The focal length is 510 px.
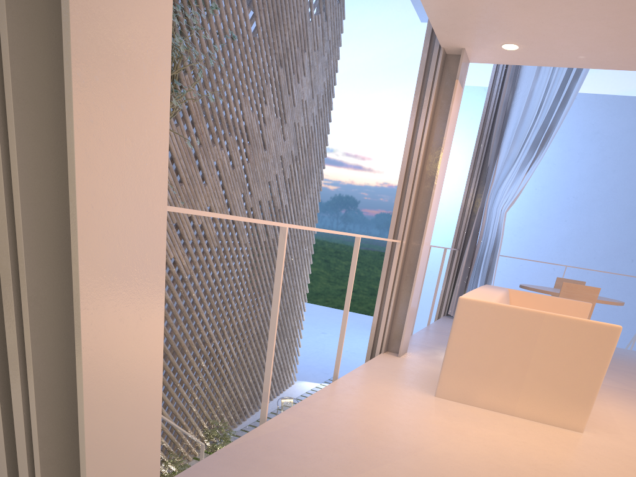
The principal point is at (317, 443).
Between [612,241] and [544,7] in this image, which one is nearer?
[544,7]

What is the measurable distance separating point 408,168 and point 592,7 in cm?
77

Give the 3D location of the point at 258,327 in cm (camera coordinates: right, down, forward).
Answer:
(-57, -111, 487)

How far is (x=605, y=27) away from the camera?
5.08 ft

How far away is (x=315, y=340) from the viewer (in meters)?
9.27

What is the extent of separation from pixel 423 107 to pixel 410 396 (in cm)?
117

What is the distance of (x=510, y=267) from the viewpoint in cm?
926

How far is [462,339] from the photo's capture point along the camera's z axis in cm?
172

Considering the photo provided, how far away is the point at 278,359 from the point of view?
19.0ft

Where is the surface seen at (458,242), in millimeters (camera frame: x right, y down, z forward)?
(1040, -1489, 3777)

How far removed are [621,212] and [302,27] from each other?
6628mm

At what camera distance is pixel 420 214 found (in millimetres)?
2176

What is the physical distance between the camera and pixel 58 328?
647mm

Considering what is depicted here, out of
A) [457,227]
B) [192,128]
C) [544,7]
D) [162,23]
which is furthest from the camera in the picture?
[457,227]

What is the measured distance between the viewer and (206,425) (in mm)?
4280

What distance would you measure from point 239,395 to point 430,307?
6.35 m

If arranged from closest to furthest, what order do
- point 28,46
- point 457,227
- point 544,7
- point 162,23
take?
point 28,46, point 162,23, point 544,7, point 457,227

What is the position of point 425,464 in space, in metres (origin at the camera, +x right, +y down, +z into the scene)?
(0.26, 0.05, 1.24)

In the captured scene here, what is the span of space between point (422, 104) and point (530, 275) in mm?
8128

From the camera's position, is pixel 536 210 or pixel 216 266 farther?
pixel 536 210

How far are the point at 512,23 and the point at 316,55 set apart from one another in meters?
3.83

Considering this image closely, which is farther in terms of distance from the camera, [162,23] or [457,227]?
[457,227]

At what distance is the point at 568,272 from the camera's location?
8955mm
